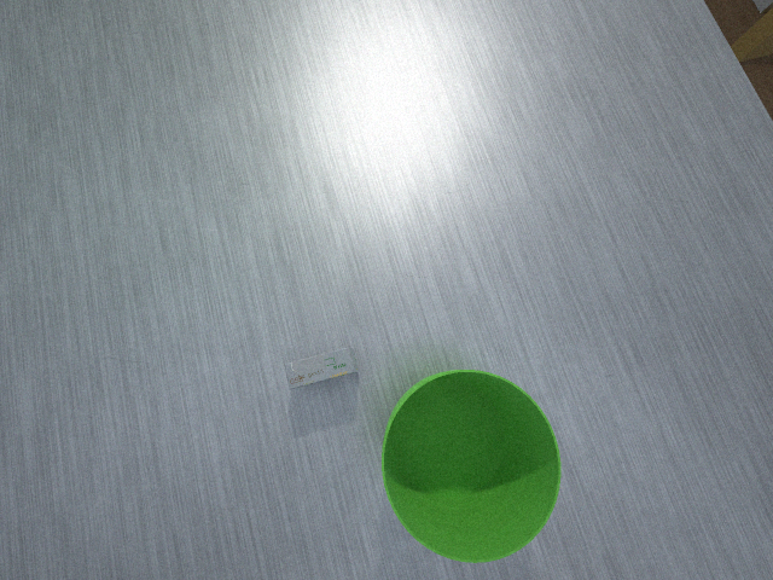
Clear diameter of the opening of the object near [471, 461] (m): 0.11
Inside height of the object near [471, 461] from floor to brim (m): 0.08
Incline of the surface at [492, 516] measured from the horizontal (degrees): 85
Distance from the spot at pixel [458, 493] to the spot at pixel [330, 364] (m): 0.15
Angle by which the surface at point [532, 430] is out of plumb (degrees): 4
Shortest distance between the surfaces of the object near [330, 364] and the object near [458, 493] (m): 0.04
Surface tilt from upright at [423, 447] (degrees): 90
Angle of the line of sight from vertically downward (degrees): 12
